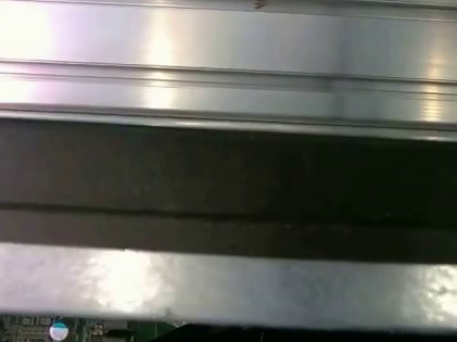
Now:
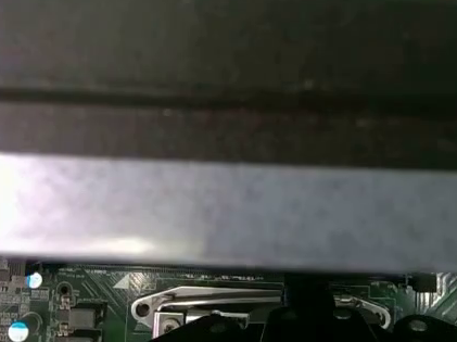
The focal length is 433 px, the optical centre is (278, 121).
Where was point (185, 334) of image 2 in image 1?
on the gripper
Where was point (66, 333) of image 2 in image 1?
[101, 333]
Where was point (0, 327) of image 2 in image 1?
[40, 326]
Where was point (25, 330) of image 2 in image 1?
[65, 330]
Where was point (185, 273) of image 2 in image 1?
hidden
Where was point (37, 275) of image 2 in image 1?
hidden
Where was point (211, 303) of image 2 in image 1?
hidden
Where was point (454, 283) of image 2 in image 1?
out of view
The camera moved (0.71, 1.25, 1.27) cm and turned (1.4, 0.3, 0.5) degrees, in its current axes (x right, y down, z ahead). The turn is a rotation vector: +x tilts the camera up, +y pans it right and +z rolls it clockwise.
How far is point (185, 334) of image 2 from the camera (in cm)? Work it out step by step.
In image 1: it moves with the camera, so can't triangulate
Depth by eye ≈ 10.0 cm
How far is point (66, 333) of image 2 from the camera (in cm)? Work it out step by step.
In image 1: (101, 333)
Lens distortion: small
Corrected for the turn = (101, 333) rotated by (-1.4, -0.3, -0.5) degrees = (98, 348)
Parallax in x = 98 − 66 = 32 px
Pixels from centre = 98 − 278 = -180 px
Depth = (focal length × move right − pixels from centre × move ahead) ÷ parallax = (433 × 0.71 − (-180) × 1.27) ÷ 32 = (307.43 − (-228.6)) ÷ 32 = 536.03 ÷ 32 = 16.8 cm
